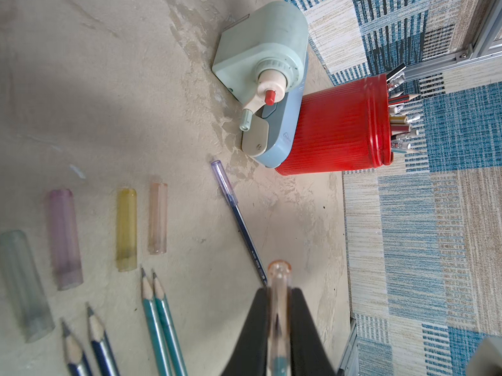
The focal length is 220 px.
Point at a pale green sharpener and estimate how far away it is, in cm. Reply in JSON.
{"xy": [263, 43], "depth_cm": 18.2}
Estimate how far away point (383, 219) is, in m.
0.686
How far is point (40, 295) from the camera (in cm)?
10.2
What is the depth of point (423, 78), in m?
0.665
